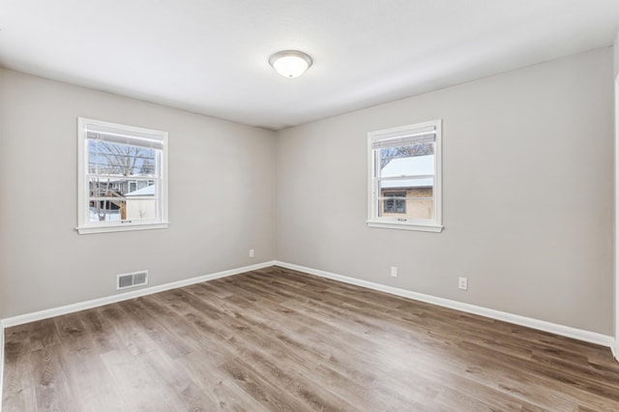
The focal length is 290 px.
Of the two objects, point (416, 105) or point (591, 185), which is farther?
point (416, 105)

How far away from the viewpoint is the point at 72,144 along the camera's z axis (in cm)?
330

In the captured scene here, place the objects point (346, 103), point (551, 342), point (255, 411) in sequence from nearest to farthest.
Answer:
point (255, 411) < point (551, 342) < point (346, 103)

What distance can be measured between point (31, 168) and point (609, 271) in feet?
18.3

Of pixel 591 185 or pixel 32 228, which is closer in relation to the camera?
pixel 591 185

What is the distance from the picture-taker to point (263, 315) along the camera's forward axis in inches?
127

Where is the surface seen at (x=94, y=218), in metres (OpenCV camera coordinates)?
(-2.58, 0.14, 3.51)

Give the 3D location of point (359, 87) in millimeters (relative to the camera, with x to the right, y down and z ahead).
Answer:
(586, -1394, 3453)

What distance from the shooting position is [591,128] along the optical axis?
2592mm

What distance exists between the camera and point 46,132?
3.14 m

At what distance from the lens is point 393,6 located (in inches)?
79.4

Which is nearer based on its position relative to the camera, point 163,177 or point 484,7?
point 484,7

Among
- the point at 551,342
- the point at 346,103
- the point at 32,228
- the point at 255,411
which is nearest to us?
the point at 255,411

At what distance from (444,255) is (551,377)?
1.53 metres

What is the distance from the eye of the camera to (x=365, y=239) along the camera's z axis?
4.25 m

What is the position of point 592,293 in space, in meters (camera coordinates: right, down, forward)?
(2.51, 0.78, 2.60)

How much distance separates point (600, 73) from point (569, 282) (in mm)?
1870

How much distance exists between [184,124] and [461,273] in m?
4.19

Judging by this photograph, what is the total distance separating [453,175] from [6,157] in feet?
15.4

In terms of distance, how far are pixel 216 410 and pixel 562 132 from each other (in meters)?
3.61

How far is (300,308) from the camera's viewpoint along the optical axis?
136 inches

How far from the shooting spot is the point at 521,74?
9.57 ft

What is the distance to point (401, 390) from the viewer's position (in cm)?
197
